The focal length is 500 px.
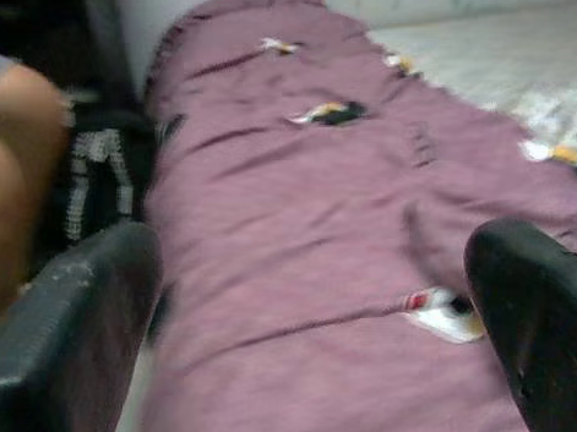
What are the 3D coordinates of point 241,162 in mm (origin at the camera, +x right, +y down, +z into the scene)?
(-60, -69, 639)

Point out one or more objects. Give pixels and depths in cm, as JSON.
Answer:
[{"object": "blanket", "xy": [294, 206], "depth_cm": 52.6}]

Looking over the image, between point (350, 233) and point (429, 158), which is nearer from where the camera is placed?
point (350, 233)

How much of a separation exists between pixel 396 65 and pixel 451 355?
748 mm

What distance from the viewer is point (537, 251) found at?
0.259ft

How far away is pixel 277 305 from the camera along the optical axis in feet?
1.267

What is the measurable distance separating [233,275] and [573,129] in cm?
55.6

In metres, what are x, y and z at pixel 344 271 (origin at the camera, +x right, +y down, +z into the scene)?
(0.046, 0.046, 0.412)

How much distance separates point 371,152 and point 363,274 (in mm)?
261

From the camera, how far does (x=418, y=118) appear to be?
2.320 ft

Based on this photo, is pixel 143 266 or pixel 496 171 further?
pixel 496 171

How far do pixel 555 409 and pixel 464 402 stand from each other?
0.748 ft

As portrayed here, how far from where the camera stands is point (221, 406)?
0.312 meters

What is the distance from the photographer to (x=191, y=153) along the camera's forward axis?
0.721 m

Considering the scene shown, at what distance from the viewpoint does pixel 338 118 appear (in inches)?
28.39

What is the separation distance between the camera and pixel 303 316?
36.9 cm

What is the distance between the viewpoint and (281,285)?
40.8 centimetres

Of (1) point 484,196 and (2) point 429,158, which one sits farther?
(2) point 429,158
